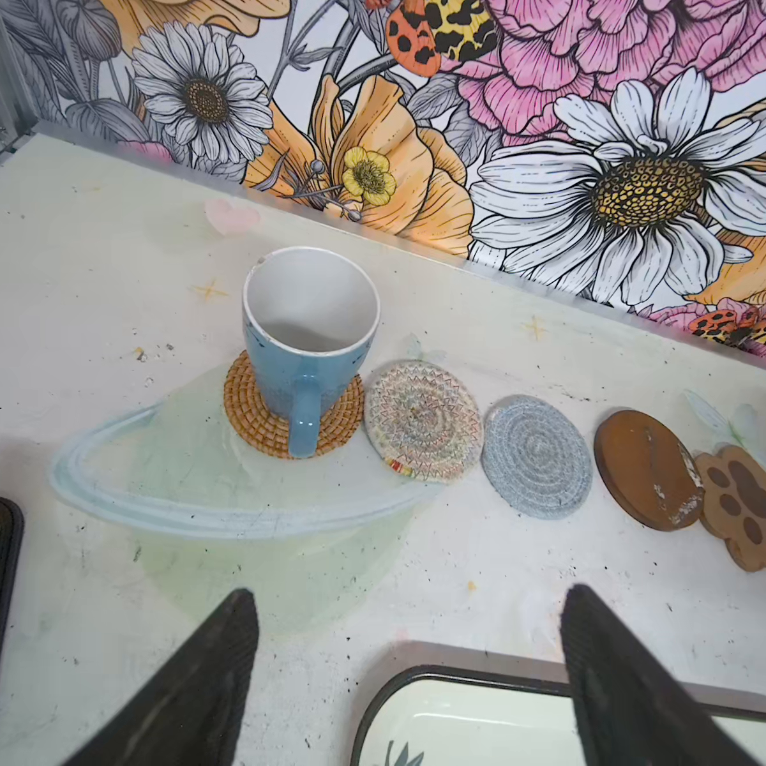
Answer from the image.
Is the beige coaster at 422,428 beyond where the jaws end up after a 4 in advance along their pointing direction? Answer in JSON.
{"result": true}

How far do the fingertips need to slide left or right to match up with the tan woven coaster at 247,410, in inches? Answer in JSON. Use signs: + is left.
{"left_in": 4.7}

Give the lateral move that would center the gripper on the grey-blue coaster at 537,455. Use inches. Answer in JSON. Count left as positive.
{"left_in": -4.5}

Does the end effector need a leftward or rightward shift to align with the beige coaster at 422,428? Answer in JSON.
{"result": "right"}

I need the approach-axis distance from the fingertips to the tan woven coaster at 247,410. Use inches. Answer in JSON.
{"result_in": 8.5}

